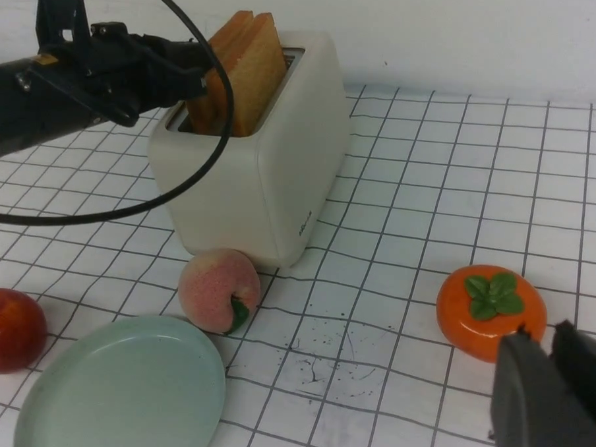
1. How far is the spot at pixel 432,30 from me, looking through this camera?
approx. 28.8 in
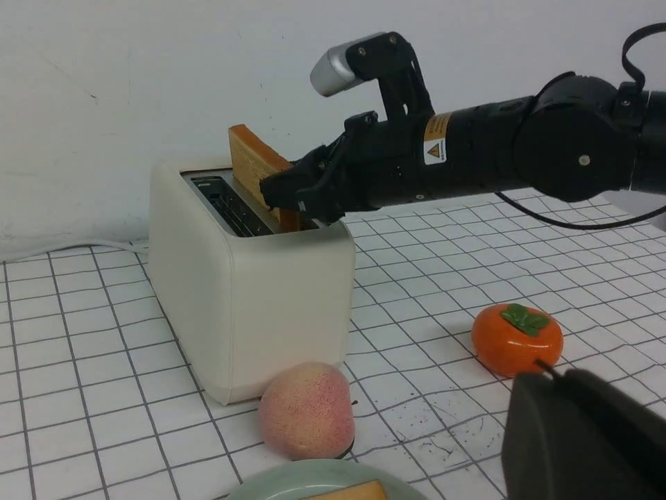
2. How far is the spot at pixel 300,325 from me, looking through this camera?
approx. 20.3 in
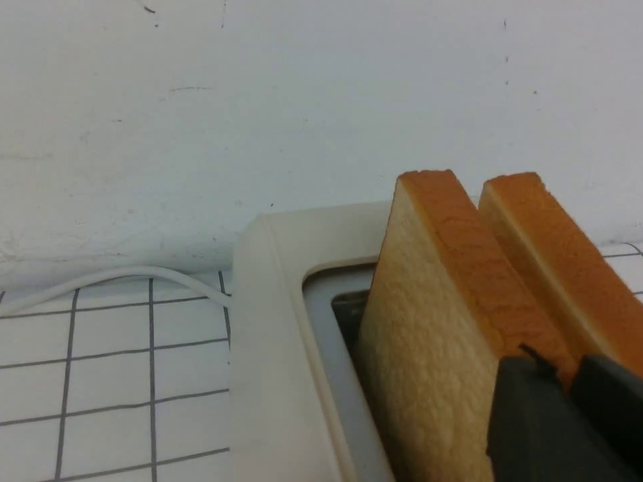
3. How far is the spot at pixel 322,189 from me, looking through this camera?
approx. 16.4 in
